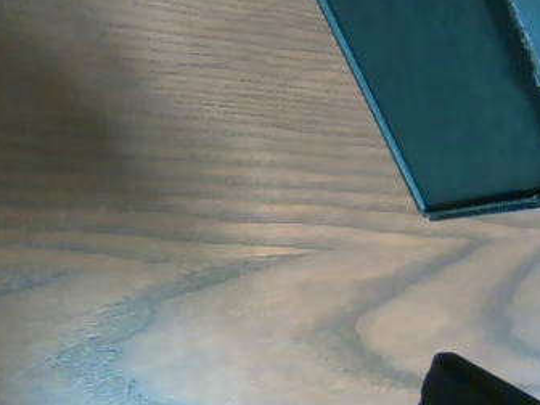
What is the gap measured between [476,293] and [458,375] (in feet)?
0.697

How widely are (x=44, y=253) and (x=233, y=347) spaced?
87 mm

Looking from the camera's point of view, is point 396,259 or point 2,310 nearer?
point 2,310

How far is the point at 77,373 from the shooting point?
0.185 metres

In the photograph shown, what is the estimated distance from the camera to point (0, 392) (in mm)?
171

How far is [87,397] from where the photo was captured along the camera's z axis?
7.32 inches

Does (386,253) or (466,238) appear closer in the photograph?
(386,253)

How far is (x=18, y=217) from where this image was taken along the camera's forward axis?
0.181 meters

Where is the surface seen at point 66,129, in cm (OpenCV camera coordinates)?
(-7.9, -2.9, 19.4)

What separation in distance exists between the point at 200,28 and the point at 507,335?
221 mm

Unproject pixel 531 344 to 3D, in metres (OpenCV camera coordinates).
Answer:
(0.135, 0.075, 0.304)

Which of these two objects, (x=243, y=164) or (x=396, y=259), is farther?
(x=396, y=259)

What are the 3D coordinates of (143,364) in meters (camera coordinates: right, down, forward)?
(-0.049, 0.063, 0.198)

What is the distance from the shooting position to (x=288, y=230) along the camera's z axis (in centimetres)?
23.8

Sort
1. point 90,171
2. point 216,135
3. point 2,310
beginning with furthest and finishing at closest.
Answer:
point 216,135
point 90,171
point 2,310

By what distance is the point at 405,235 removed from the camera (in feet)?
0.892

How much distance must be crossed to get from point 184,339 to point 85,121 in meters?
0.096

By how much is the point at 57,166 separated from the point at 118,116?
0.107 ft

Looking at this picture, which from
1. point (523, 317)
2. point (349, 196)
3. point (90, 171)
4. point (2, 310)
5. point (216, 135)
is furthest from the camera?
point (523, 317)

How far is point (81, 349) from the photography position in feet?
0.613

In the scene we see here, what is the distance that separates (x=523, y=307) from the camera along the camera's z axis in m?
0.305

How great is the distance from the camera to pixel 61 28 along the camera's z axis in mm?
198

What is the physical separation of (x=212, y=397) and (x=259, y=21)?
0.551ft
